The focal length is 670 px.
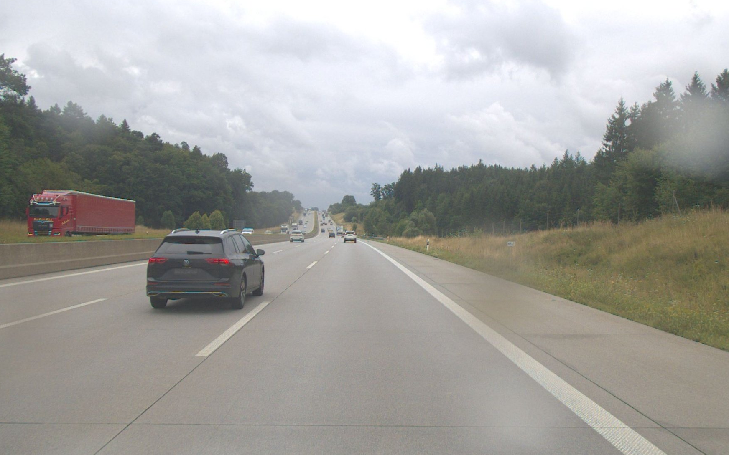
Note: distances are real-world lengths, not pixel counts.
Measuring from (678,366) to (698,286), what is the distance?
1160 centimetres

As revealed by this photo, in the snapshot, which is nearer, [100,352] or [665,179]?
[100,352]

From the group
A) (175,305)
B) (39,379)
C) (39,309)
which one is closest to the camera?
(39,379)

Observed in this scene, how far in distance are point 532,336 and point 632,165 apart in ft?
163

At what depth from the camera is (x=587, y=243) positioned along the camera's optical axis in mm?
31936

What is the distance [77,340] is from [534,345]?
244 inches

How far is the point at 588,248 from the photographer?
3088 cm

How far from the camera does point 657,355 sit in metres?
8.50

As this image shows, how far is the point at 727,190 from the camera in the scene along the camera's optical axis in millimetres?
38820

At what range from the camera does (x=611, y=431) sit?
5.15m

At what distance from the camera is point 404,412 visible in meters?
5.72

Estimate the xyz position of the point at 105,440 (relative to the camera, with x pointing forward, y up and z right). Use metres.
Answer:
(4.86, -1.46, -1.86)

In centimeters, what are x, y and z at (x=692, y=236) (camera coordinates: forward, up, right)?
(2464, -31, 1205)

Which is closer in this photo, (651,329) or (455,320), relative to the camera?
(651,329)

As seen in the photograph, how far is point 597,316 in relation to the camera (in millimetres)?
12377

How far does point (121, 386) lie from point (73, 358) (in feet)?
5.44

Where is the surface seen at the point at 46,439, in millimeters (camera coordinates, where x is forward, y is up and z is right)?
(4891, -1457, -2290)

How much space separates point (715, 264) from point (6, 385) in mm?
19118

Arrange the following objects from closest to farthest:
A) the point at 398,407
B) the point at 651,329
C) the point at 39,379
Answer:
the point at 398,407 < the point at 39,379 < the point at 651,329

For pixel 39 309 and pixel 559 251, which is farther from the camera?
pixel 559 251

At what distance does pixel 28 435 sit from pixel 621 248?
26.3 m

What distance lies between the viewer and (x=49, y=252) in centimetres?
2299

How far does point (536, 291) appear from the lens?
689 inches
